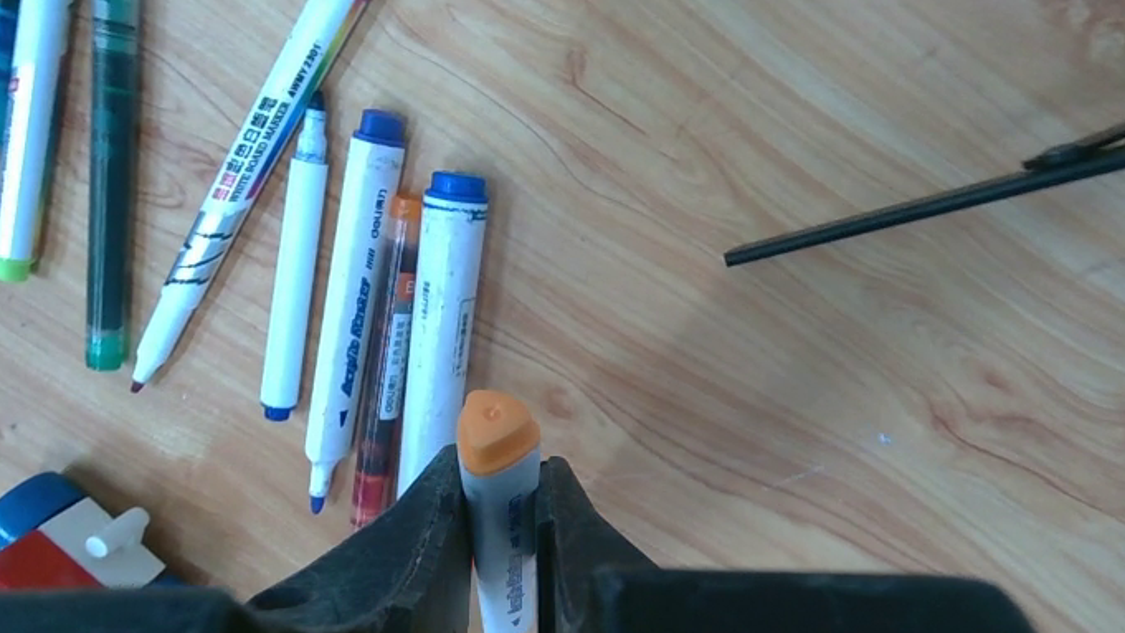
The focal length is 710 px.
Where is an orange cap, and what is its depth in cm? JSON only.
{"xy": [498, 432], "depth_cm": 11.1}
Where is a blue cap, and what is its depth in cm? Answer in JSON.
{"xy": [460, 187], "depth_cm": 16.4}
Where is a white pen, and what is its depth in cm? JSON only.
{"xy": [304, 204], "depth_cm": 17.7}
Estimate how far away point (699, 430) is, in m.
0.19
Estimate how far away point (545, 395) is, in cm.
19.0
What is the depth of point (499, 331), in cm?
18.6
